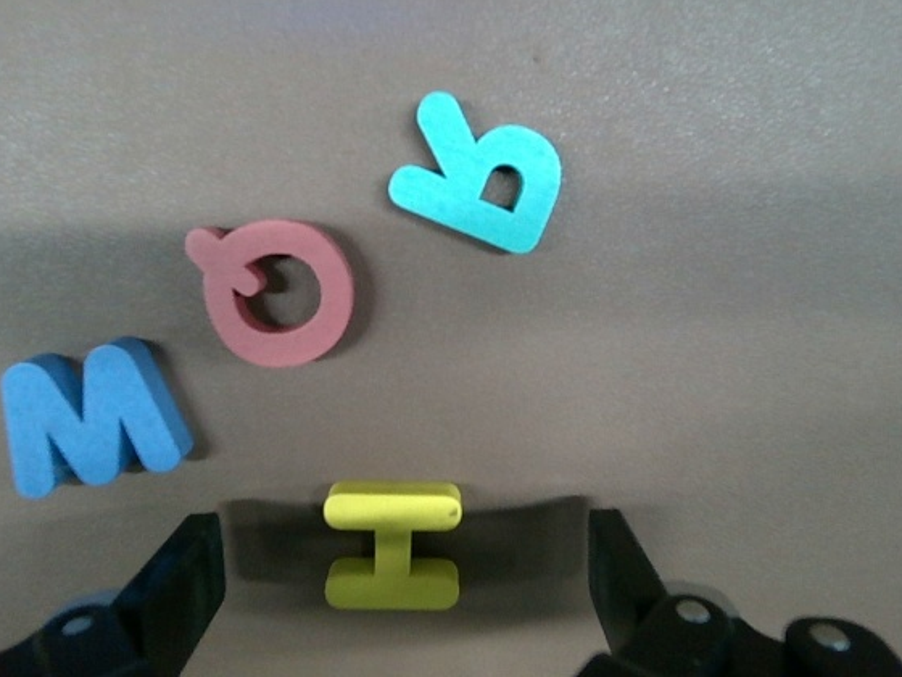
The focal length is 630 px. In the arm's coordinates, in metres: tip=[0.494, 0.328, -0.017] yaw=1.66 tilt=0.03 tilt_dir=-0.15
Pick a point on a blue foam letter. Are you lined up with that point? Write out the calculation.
Blue foam letter: at (74, 426)
Where the gripper would land: (406, 519)
Error right in the picture: about -0.073 m
Error up in the picture: about 0.035 m
Picture right, in the arm's axes = (cos(yaw), sin(yaw)) = (cos(1.66), sin(1.66)) = (-0.089, 0.996)
Picture up, in the arm's axes = (-sin(yaw), cos(yaw)) = (-0.996, -0.089)
Move = error right * picture right + error up * picture up = -0.073 * (-0.089, 0.996) + 0.035 * (-0.996, -0.089) = (-0.028, -0.076) m
Goal = tip + move = (0.494, 0.328) + (-0.028, -0.076) = (0.466, 0.252) m
Length of the move = sqrt((-0.028)^2 + (-0.076)^2) = 0.081 m
Lined up (within 0.02 m)? 0.081 >= 0.02, so no
